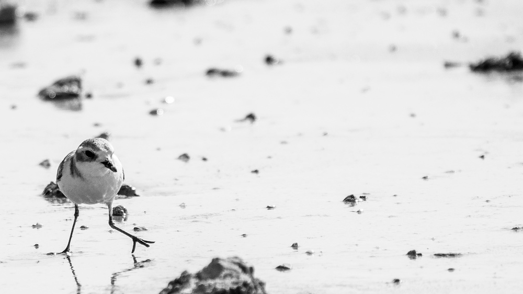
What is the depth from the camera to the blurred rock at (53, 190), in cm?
1003.1
